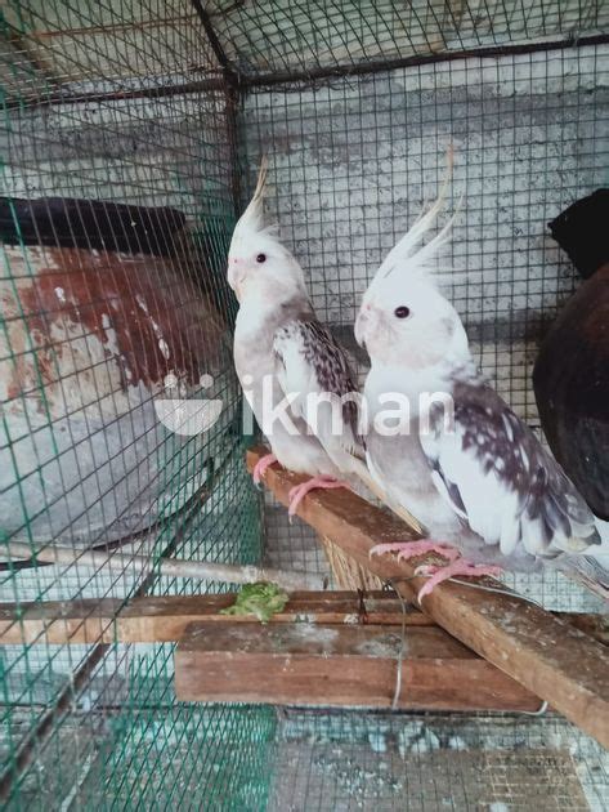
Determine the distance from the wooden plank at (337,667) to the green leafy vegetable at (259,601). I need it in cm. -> About 7.0 cm
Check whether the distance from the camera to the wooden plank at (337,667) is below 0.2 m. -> No
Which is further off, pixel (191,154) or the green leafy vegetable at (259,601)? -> Pixel (191,154)
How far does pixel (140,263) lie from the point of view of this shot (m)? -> About 0.569 m
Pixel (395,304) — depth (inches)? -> About 19.8 in
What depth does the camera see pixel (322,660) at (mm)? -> About 416 mm
